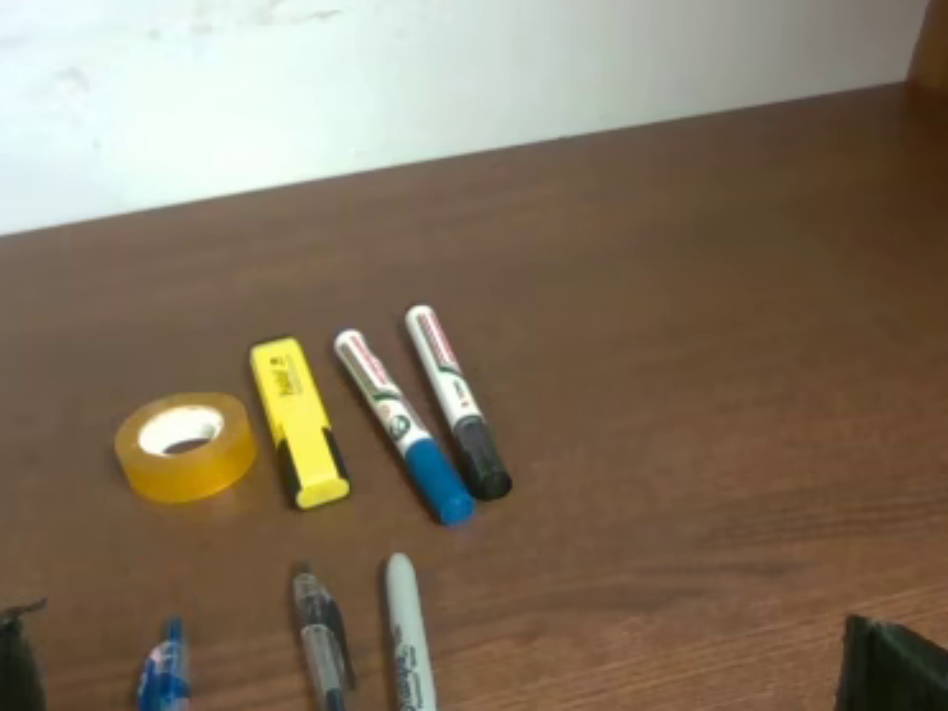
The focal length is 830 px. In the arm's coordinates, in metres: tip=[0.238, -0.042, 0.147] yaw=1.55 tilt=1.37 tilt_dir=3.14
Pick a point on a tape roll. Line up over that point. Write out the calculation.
Tape roll: pixel (197, 424)
Where the gripper would land: below the image
Error right in the image ≈ -0.125 m
Error up in the image ≈ 0.224 m
Image right, in the arm's axes = (cos(yaw), sin(yaw)) = (cos(1.55), sin(1.55)) = (0.021, 1.000)
Image up, in the arm's axes = (-sin(yaw), cos(yaw)) = (-1.000, 0.021)
Move = error right × image right + error up × image up = -0.125 × (0.021, 1.000) + 0.224 × (-1.000, 0.021) = (-0.227, -0.120) m
Goal = tip + move = (0.238, -0.042) + (-0.227, -0.120) = (0.011, -0.162) m
Length of the move = √((-0.227)² + (-0.120)²) = 0.257 m
Lined up before moving (within 0.02 m)? 0.257 ≥ 0.02, so no
